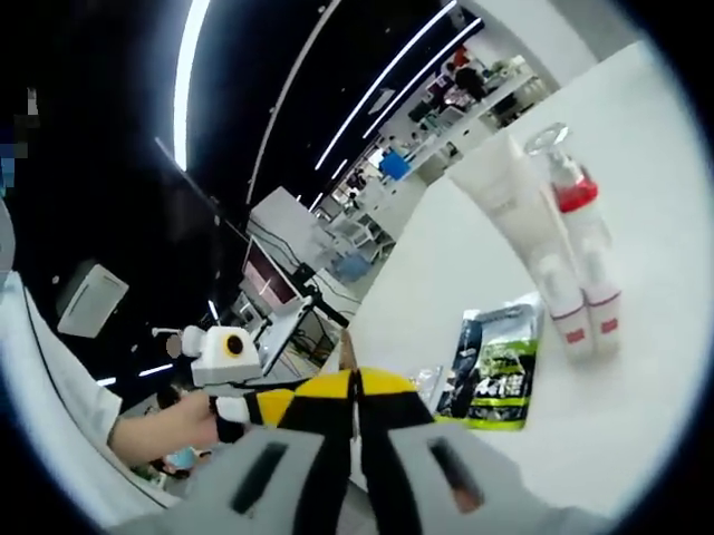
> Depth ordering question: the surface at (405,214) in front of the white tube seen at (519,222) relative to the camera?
no
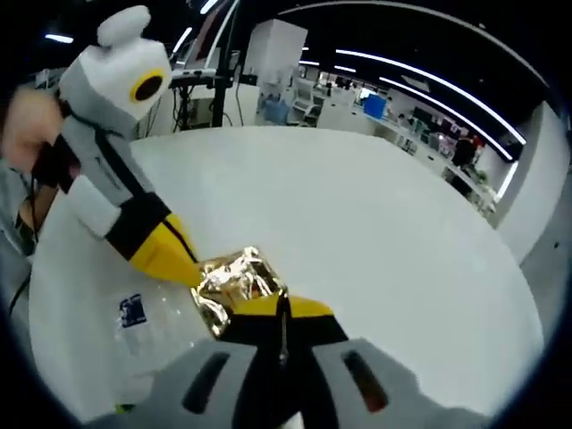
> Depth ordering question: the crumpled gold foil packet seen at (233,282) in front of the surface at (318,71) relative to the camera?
yes
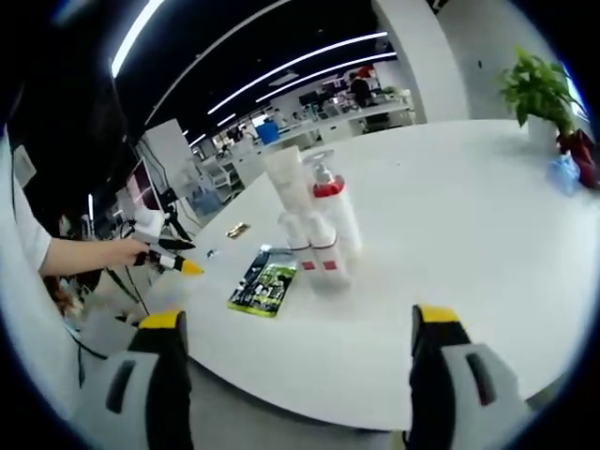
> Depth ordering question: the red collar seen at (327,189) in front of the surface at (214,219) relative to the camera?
yes
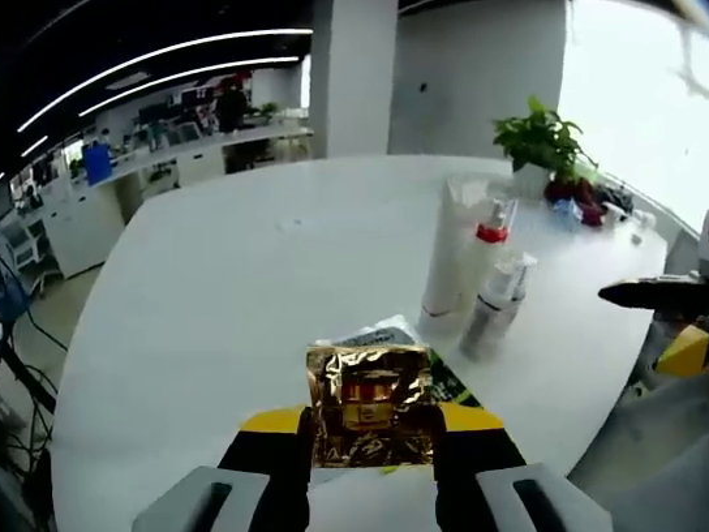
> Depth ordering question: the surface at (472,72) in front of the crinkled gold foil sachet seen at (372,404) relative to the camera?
no
